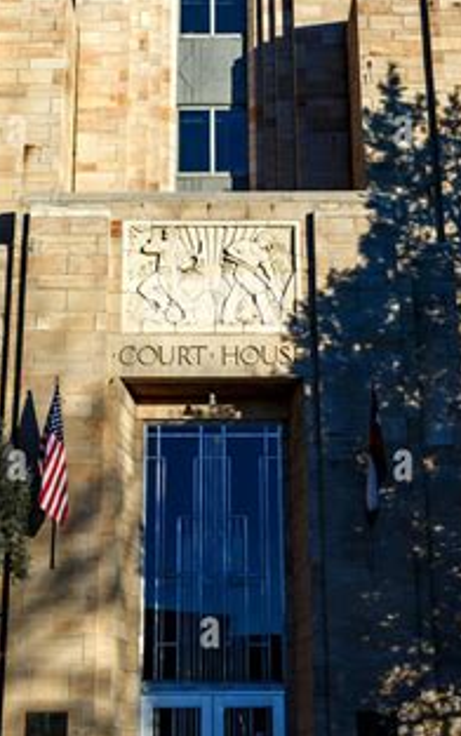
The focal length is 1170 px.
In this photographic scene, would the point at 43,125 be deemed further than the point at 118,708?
Yes

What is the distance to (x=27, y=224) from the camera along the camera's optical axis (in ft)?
64.1

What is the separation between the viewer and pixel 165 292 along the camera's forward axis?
63.3ft

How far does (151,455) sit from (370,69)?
26.5 ft

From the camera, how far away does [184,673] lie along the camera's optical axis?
18.8 meters

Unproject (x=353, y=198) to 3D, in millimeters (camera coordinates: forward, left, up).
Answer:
(19798, -2085, 2866)

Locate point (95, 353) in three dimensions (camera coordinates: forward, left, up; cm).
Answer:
(1862, 216, 23)

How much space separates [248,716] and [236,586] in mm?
2027

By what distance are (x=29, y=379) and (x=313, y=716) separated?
6.72 metres

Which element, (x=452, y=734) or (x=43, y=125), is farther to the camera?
(x=43, y=125)

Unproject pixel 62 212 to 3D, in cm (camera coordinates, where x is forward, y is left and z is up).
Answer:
(1950, 282, 260)

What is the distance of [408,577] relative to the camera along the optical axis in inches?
695

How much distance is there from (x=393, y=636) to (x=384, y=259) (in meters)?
6.12

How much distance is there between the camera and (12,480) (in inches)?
636

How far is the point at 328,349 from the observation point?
18839 millimetres

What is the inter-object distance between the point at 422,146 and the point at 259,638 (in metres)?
8.89

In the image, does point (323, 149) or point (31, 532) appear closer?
point (31, 532)

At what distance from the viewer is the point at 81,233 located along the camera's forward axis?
19322 mm

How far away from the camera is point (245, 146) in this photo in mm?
23789

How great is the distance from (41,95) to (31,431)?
716cm

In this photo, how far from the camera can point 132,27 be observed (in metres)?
23.8
